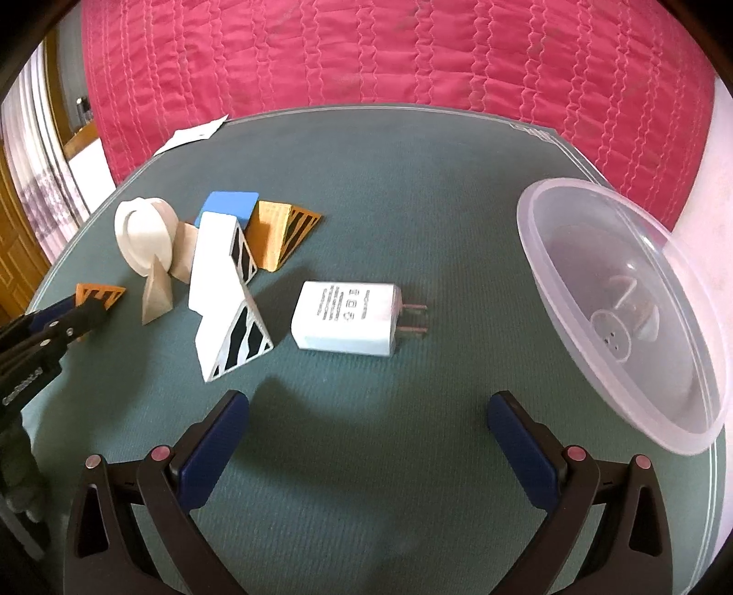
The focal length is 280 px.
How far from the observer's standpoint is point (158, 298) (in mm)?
139

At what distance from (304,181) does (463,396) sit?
21.4 centimetres

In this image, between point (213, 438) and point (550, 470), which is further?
point (213, 438)

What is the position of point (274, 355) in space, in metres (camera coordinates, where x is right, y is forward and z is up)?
(-0.045, 0.130, -0.022)

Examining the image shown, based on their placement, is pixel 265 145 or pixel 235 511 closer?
pixel 235 511

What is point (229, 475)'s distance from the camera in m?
0.10

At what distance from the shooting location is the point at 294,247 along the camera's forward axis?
172 mm

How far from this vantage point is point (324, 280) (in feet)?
0.51

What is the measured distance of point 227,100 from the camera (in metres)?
0.41

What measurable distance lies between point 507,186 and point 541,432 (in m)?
0.23

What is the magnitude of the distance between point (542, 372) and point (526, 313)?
0.117ft

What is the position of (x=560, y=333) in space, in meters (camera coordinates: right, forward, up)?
(0.098, 0.118, -0.012)

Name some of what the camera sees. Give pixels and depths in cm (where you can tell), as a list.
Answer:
- white wedges (225,320): 11.3 cm
- white charger plug (344,317): 11.6 cm
- clear plastic bowl (618,311)

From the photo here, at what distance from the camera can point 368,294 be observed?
0.400ft

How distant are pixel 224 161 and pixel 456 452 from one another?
370mm

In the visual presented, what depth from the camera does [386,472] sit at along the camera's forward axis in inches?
3.84

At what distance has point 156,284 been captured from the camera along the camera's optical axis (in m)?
0.14

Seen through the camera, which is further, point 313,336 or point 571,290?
point 571,290
